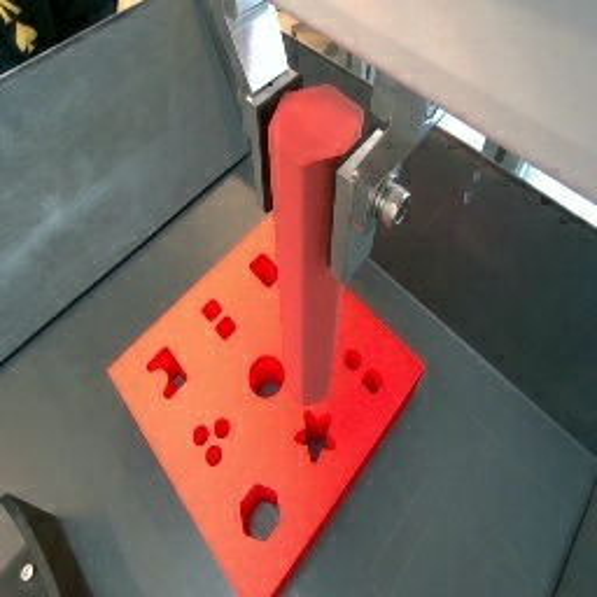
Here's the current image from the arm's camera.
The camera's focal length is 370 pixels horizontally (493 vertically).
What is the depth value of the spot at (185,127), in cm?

roughly 53 centimeters

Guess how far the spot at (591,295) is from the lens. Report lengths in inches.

roughly 11 inches

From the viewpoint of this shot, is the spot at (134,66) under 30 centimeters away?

no

